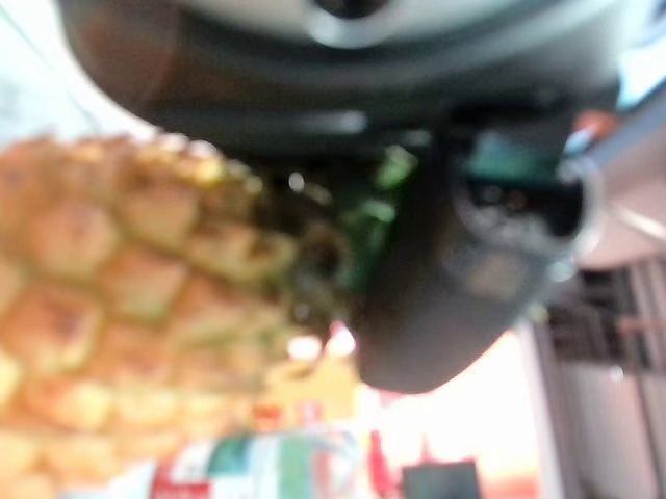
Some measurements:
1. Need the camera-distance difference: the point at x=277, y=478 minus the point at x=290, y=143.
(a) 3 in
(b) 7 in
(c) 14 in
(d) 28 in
(b)
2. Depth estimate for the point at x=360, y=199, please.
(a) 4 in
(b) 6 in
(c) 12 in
(a)
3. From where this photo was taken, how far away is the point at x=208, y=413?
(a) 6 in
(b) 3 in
(b)
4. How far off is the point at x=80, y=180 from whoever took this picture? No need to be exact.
3 in
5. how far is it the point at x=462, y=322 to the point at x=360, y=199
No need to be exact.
2 in
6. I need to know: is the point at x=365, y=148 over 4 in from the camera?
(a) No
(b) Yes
(a)
